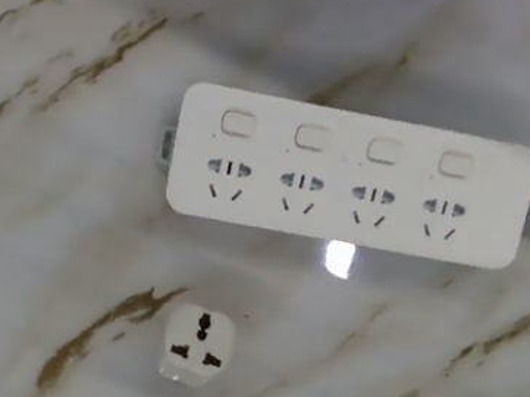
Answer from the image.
> Which direction, left or right from the camera's perspective, does the power strip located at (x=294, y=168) travel if someone pushes it directly away from the white plug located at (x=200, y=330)?
Right.
> If the white plug and the power strip traded places, would the white plug end up to the left or right of the power strip?
Right.
> To crop the white plug out of the photo while keeping the power strip, which edge should you trim from: bottom or top?
Bottom.
> If you read the image row by row starting at the bottom edge, which of the power strip or the white plug comes up first?
The white plug.
> If told to leave out the narrower object, which of the white plug or the power strip would you keep?
The power strip.
> Which of the power strip or the white plug could be photographed in full against the smaller backdrop?
The white plug.
